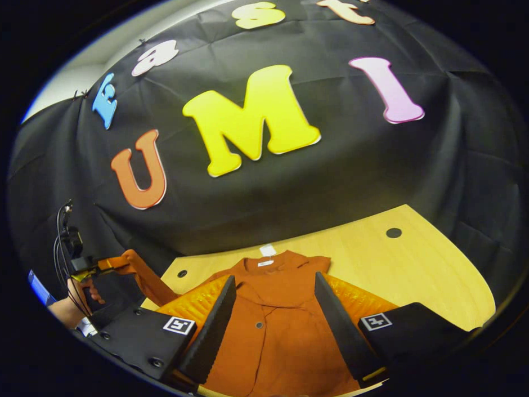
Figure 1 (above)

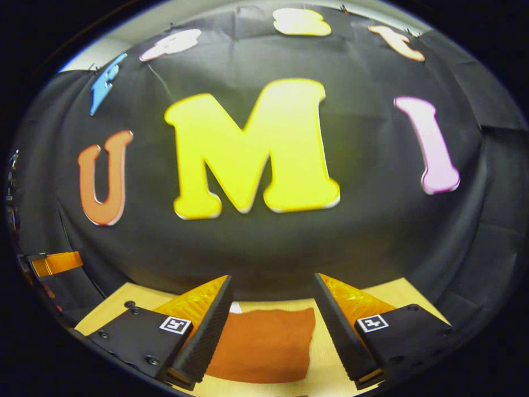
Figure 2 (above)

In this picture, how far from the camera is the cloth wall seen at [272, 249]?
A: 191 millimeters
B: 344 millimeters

B

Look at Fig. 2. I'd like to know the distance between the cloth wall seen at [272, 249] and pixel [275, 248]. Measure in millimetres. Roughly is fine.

6 millimeters.

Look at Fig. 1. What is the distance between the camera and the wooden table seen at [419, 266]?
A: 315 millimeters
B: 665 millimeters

A

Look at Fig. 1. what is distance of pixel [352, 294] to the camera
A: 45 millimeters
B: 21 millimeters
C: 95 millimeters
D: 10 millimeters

C

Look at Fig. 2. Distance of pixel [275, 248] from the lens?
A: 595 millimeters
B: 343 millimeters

B

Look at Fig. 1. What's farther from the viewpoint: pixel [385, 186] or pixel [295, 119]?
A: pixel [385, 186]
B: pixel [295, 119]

A

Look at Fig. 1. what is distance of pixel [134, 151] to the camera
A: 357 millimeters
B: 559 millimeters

B

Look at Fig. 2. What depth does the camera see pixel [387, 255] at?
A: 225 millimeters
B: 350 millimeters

B

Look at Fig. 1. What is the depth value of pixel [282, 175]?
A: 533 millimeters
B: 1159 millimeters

A

